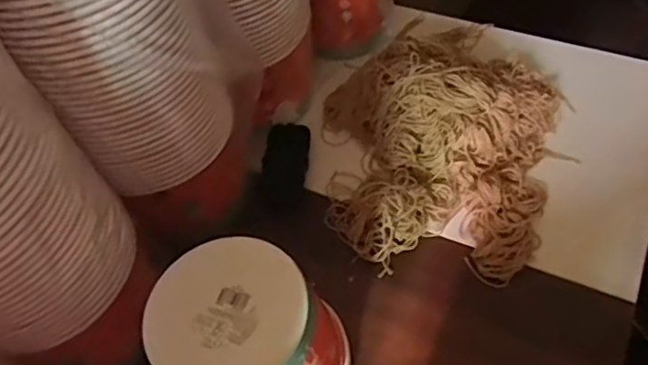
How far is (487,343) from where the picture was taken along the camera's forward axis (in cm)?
57.7

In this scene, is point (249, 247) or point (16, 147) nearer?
point (16, 147)

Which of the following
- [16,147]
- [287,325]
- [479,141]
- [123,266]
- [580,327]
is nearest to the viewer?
[16,147]

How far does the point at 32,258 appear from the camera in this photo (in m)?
0.397

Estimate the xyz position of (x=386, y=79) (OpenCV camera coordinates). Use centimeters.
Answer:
(7.5, -12.3, 68.7)

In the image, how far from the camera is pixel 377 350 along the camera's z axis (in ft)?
1.875

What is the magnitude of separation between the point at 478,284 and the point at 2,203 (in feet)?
1.437

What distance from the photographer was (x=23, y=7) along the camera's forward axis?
14.28 inches

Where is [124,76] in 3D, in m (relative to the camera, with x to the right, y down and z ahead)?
(-0.145, -0.078, 0.433)

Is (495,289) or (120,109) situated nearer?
(120,109)

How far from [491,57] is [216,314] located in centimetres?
51.4

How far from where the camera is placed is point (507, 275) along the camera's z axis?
23.59 inches

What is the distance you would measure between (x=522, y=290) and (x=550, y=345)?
5.9 centimetres

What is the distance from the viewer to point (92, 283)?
1.548 feet

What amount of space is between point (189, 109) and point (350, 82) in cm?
26.9

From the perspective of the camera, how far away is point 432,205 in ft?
2.123

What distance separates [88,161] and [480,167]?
0.415 m

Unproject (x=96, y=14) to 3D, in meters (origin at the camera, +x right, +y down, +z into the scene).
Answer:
(-0.148, -0.110, 0.385)

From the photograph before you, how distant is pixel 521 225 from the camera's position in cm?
61.0

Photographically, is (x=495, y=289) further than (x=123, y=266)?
Yes

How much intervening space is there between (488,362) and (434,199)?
0.183 m

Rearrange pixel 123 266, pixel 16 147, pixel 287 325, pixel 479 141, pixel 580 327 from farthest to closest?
pixel 479 141 > pixel 580 327 > pixel 123 266 > pixel 287 325 > pixel 16 147

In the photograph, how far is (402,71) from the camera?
2.218 feet
